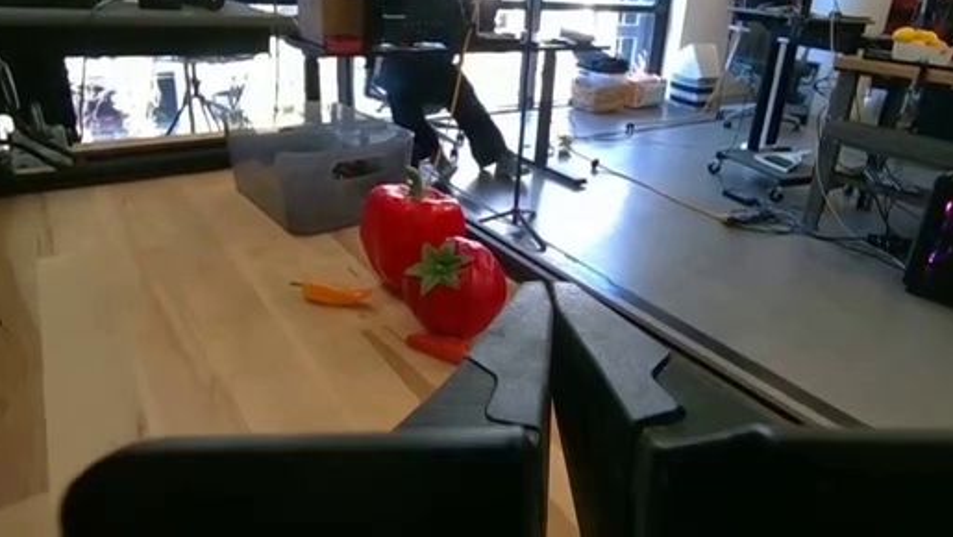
[request] L/R offset to the red bell pepper at column 413, row 215 from the tips? Answer in a sentence.
[reply] I need to move sideways to line up with the red bell pepper at column 413, row 215, and the move is 7.9 cm left.
[request] What depth would a depth sensor at the camera report for the red bell pepper at column 413, row 215? Answer in a sentence.
[reply] The red bell pepper at column 413, row 215 is at a depth of 45.1 cm.
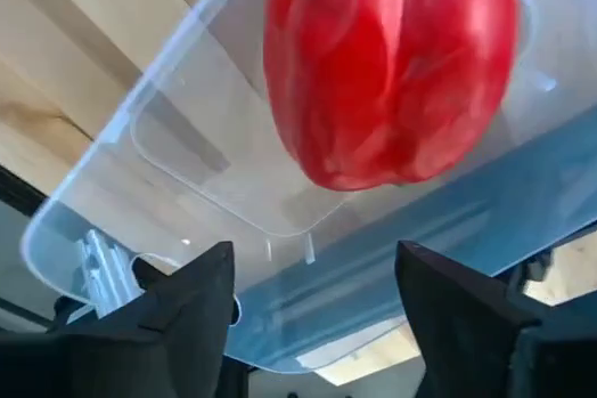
[request] L/R offset to the red bell pepper at column 389, row 57 from the tips? Answer in a sentence.
[reply] I need to move sideways to line up with the red bell pepper at column 389, row 57, and the move is 1.5 cm right.
[request] What depth would a depth sensor at the camera report for the red bell pepper at column 389, row 57? Answer in a sentence.
[reply] The red bell pepper at column 389, row 57 is at a depth of 9.5 cm.
